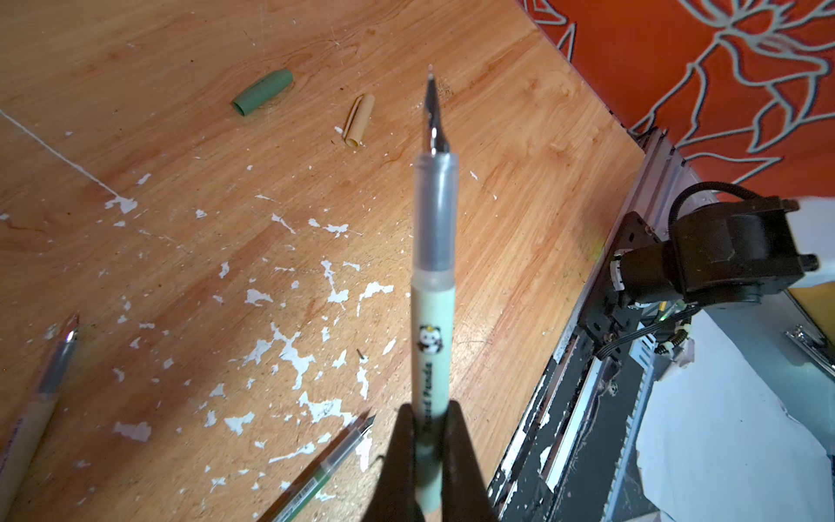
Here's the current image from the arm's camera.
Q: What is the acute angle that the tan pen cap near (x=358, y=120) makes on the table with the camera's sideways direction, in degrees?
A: 77 degrees.
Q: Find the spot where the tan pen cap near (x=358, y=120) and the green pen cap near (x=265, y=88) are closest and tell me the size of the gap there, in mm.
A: 57mm.
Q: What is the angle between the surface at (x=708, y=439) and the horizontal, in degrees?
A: 0 degrees.
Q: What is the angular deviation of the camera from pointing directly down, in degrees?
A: 25 degrees.
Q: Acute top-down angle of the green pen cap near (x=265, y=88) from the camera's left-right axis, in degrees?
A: 55 degrees.
